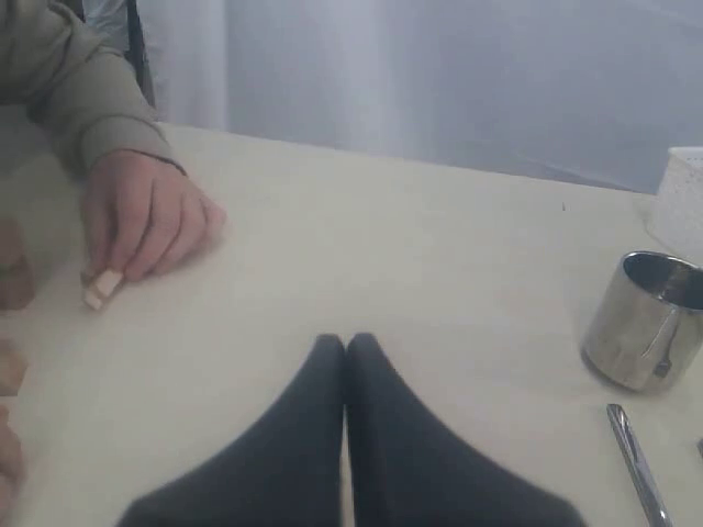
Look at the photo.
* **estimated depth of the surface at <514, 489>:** 6.1 centimeters
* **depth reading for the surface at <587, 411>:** 34.9 centimeters
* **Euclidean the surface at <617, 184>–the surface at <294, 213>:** 68.5 centimeters
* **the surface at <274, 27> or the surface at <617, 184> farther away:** The surface at <617, 184>
